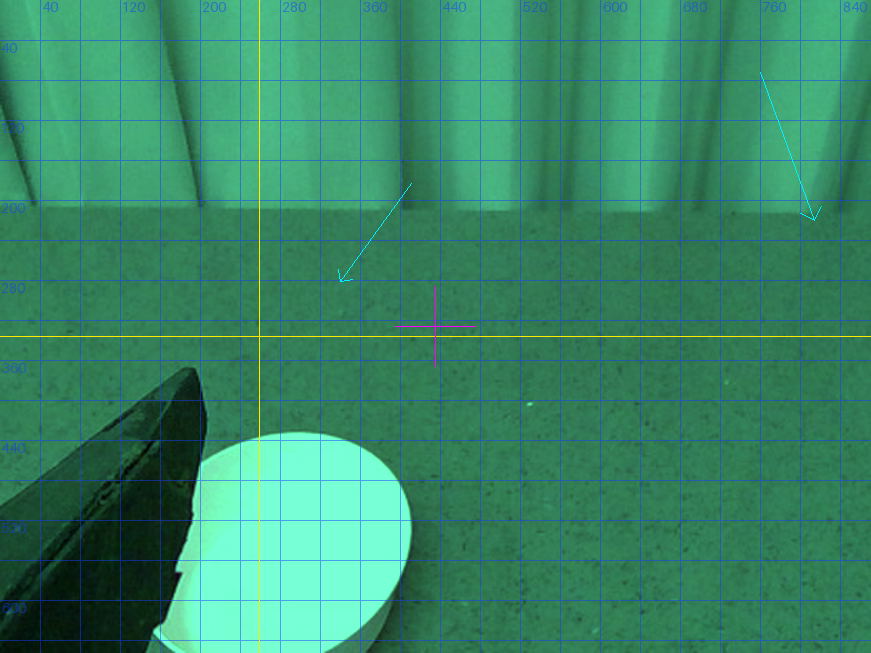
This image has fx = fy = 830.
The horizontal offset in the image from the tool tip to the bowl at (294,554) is 9 centimeters left.
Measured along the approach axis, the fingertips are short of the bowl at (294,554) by 19 centimeters.
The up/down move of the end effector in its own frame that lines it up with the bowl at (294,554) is 29 centimeters down.
